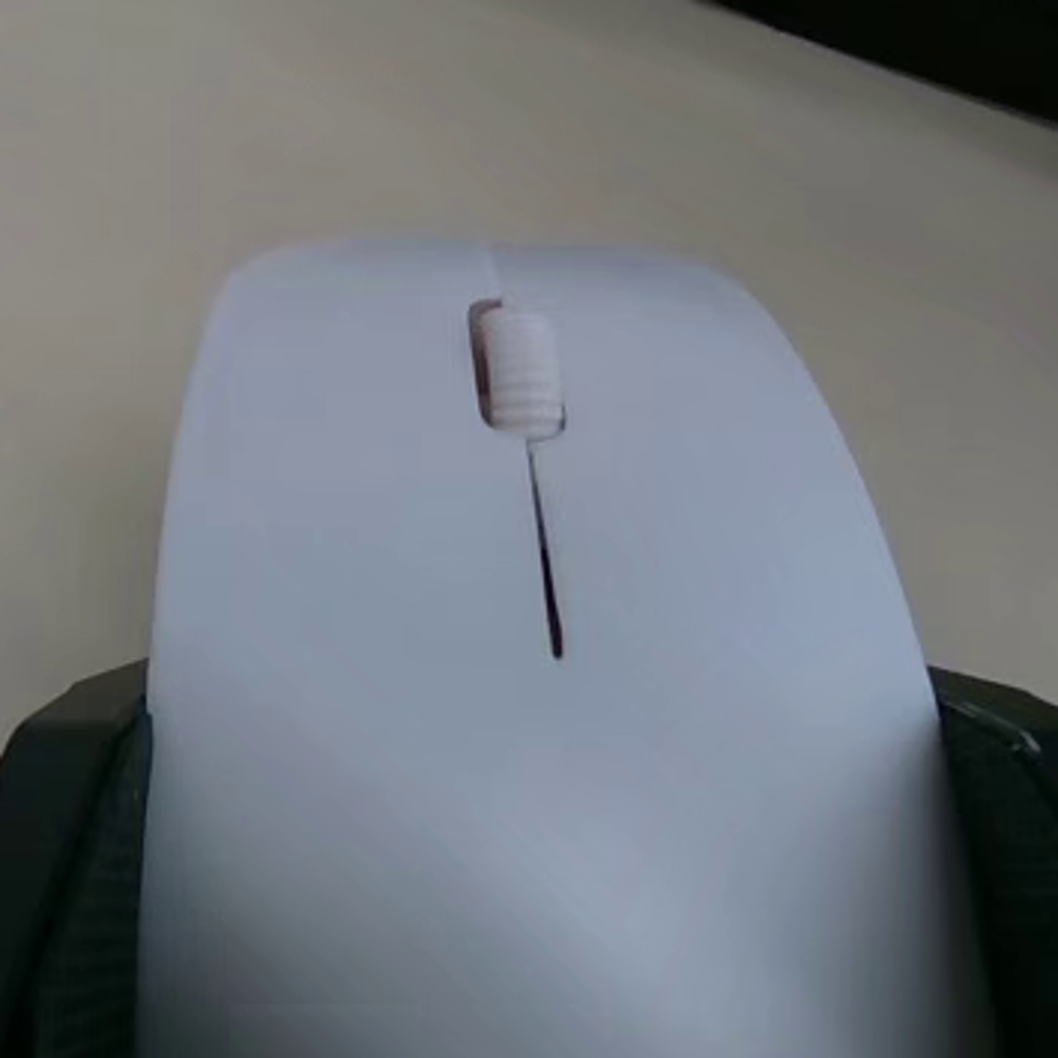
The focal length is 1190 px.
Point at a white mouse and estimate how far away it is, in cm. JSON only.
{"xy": [563, 969], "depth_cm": 6.9}
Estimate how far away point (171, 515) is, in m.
0.09
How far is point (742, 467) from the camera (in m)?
0.09
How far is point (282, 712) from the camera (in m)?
0.08
